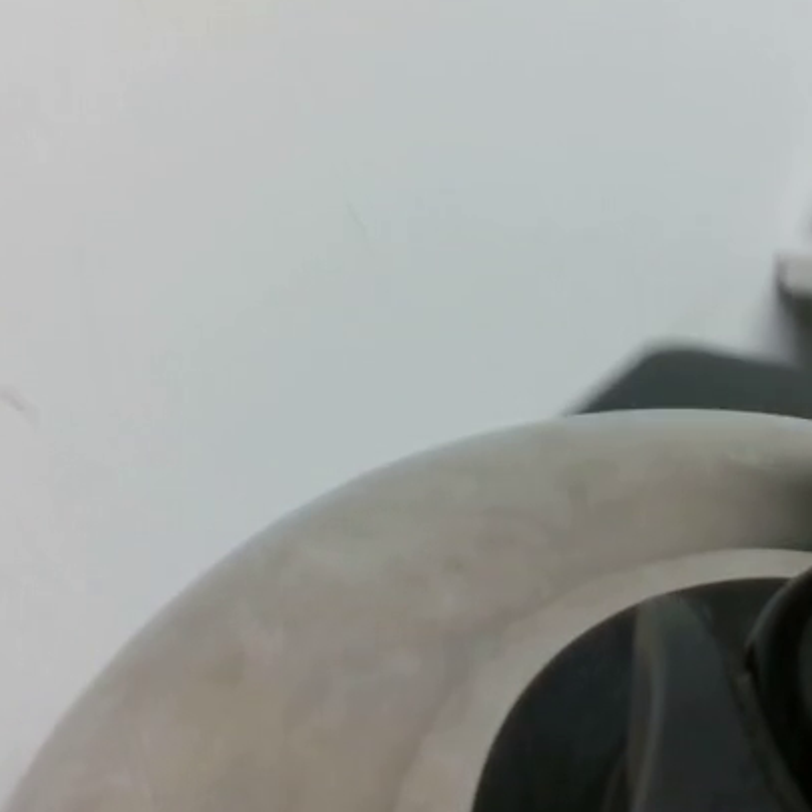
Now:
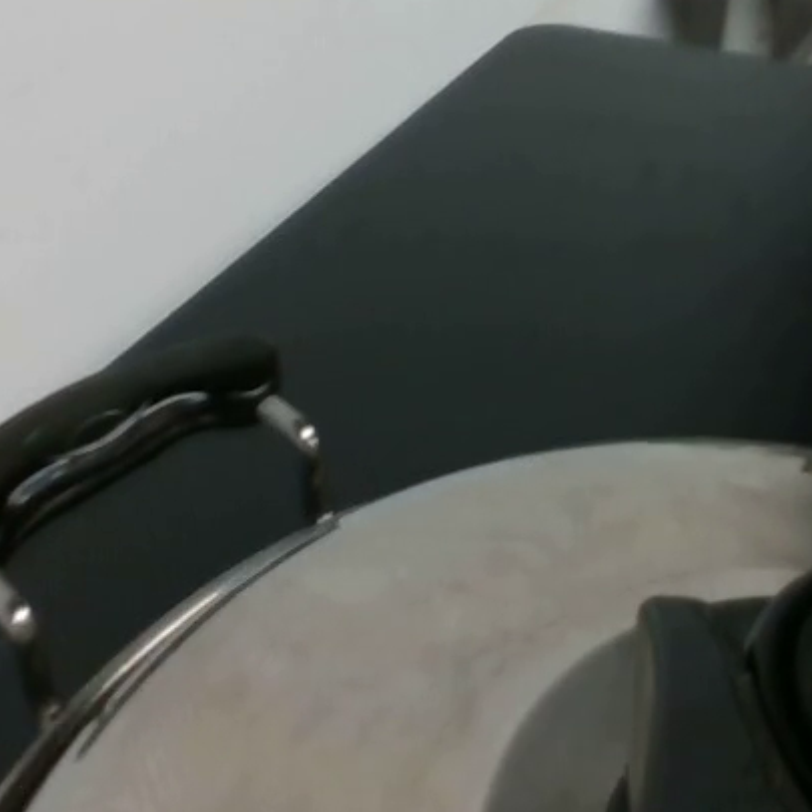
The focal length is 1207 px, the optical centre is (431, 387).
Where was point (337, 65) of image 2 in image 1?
[491, 389]
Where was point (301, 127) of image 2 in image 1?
[459, 440]
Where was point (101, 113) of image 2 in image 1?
[302, 443]
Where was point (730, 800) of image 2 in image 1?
on the gripper
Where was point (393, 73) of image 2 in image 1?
[538, 391]
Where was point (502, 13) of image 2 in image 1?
[634, 334]
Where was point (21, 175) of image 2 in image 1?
[239, 495]
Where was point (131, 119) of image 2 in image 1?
[324, 446]
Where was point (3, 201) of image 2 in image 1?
[224, 515]
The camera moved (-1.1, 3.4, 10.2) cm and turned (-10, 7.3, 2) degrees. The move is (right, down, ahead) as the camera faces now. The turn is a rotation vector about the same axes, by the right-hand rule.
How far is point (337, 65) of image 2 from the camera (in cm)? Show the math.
Match in image 1: (491, 389)
Lens distortion: small
Without the rotation = (491, 389) rotated by (10, -7.3, -2) degrees = (333, 176)
Parallax in y = 176 − 65 = 111 px
Pixels from centre = 176 − 387 = -211 px
Depth = (focal length × move down − pixels from centre × move ahead) / parallax = (1207 × 3.4 − (-211) × 10.2) / 111 = (4103.8 − (-2152.2)) / 111 = 6256 / 111 = 56.4 cm
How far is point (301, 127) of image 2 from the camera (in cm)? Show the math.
Match in image 1: (459, 440)
Lens distortion: small
Without the rotation = (459, 440) rotated by (10, -7.3, -2) degrees = (302, 230)
Parallax in y = 230 − 127 = 103 px
Pixels from centre = 230 − 387 = -157 px
Depth = (focal length × move down − pixels from centre × move ahead) / parallax = (1207 × 3.4 − (-157) × 10.2) / 103 = (4103.8 − (-1601.4)) / 103 = 5705.2 / 103 = 55.4 cm
